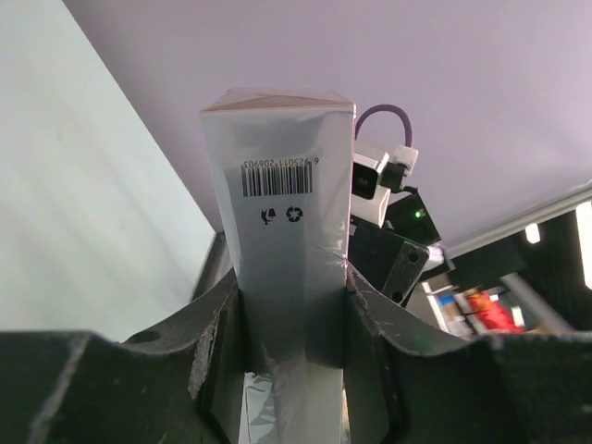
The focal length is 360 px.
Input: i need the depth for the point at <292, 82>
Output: approx. 759 millimeters
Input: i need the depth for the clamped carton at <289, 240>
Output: approx. 101 millimeters
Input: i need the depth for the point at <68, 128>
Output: approx. 483 millimeters
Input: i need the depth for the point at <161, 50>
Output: approx. 714 millimeters
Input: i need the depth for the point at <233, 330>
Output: approx. 91 millimeters
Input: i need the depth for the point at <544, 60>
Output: approx. 772 millimeters
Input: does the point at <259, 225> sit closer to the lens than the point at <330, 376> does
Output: yes
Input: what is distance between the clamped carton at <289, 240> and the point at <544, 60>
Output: approx. 929 millimeters
